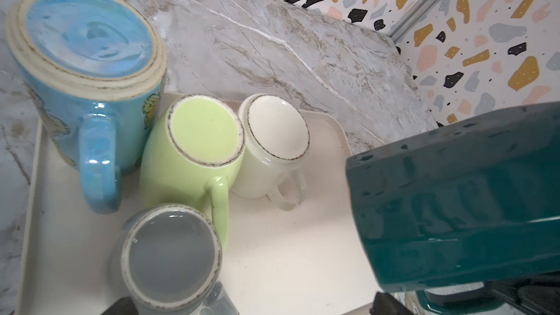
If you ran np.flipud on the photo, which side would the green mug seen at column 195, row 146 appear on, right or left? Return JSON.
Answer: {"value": "left"}
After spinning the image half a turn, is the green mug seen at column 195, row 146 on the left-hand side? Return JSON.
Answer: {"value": "no"}
